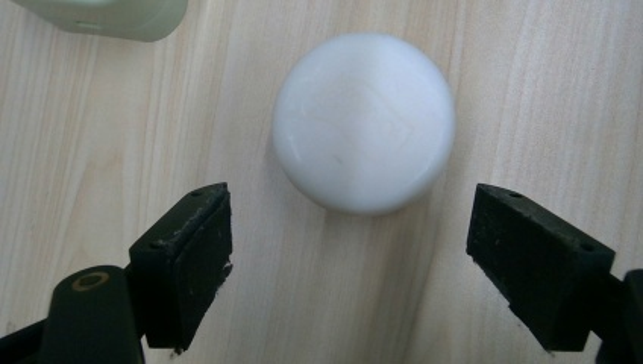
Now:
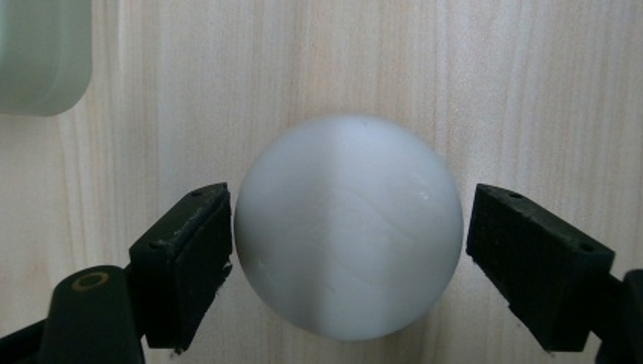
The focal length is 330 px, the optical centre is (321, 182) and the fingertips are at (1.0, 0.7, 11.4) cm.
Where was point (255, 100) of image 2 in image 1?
[304, 41]
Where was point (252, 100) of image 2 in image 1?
[301, 41]
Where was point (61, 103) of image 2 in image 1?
[160, 31]
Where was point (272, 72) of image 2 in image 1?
[321, 20]
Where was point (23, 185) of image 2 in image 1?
[119, 92]
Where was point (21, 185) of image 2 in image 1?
[118, 92]
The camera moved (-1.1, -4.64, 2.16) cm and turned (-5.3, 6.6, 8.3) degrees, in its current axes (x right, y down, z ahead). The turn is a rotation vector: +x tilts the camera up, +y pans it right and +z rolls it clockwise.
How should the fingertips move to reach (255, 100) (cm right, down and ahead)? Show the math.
In image 1: (304, 41)
Lens distortion: small
Corrected for the turn = (304, 41) rotated by (5.3, -6.6, -8.3) degrees = (240, 8)
Parallax in y = 8 - 100 = -92 px
Pixels from centre = 8 - 182 = -174 px
Depth = (focal length * move down - pixels from centre * move ahead) / parallax = (330 * (-4.64) - (-174) * 2.16) / (-92) = (-1531.2 - (-375.84)) / (-92) = -1155.36 / (-92) = 12.6 cm
Right of the camera = (x - centre x) * depth / focal length = (255 - 321) * 12.6 / 330 = -2.5 cm
Down from the camera = (y - centre y) * depth / focal length = (100 - 182) * 12.6 / 330 = -3.1 cm
From the fingertips = (right, down, depth) - fingertips = (-2.5, -3.1, 12.6) - (1.0, 0.7, 11.4) = (-3.5, -3.8, 1.2) cm
If I closed now, would that point be between the fingertips? no
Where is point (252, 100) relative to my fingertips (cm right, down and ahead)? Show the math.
In image 1: (301, 41)
Lens distortion: small
Corrected for the turn = (301, 41) rotated by (5.3, -6.6, -8.3) degrees = (237, 8)
Parallax in y = 8 - 100 = -92 px
Pixels from centre = 8 - 182 = -174 px
Depth = (focal length * move down - pixels from centre * move ahead) / parallax = (330 * (-4.64) - (-174) * 2.16) / (-92) = (-1531.2 - (-375.84)) / (-92) = -1155.36 / (-92) = 12.6 cm
Right of the camera = (x - centre x) * depth / focal length = (252 - 321) * 12.6 / 330 = -2.6 cm
Down from the camera = (y - centre y) * depth / focal length = (100 - 182) * 12.6 / 330 = -3.1 cm
From the fingertips = (right, down, depth) - fingertips = (-2.6, -3.1, 12.6) - (1.0, 0.7, 11.4) = (-3.6, -3.8, 1.2) cm
If I closed now, would that point be between the fingertips? no
